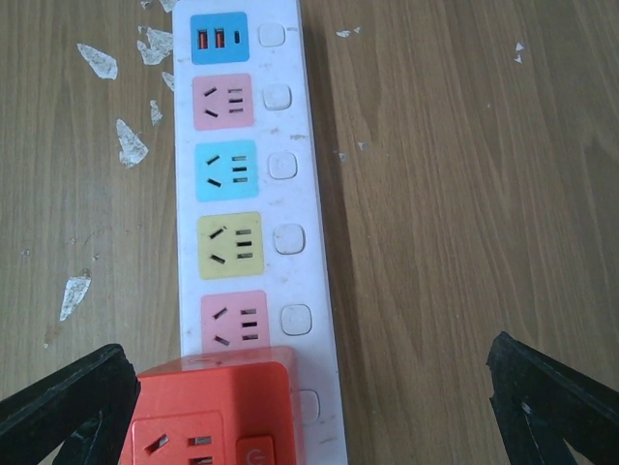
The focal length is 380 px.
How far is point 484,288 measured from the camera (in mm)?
230

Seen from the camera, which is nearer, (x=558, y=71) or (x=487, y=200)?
(x=487, y=200)

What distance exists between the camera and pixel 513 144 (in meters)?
0.249

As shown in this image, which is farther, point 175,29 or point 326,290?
point 175,29

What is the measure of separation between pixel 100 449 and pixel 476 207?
228 mm

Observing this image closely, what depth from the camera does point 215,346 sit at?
0.620 feet

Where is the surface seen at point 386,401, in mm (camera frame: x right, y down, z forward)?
(43, 95, 215)

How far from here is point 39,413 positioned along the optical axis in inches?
2.46

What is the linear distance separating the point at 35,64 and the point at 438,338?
31.5 cm

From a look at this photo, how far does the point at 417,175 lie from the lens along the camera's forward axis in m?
0.243

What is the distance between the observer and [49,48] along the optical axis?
9.98 inches

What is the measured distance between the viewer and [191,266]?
0.197 m

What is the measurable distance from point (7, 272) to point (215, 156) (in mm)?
145

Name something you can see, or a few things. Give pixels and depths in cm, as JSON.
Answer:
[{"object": "socket", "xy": [253, 193], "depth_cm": 20.6}, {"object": "plug", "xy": [213, 413], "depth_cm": 12.8}]

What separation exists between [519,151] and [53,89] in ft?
1.021

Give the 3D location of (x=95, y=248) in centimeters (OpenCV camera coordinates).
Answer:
(-13.1, 0.9, 22.8)

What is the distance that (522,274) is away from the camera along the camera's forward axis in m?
0.232

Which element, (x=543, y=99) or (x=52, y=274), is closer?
(x=52, y=274)
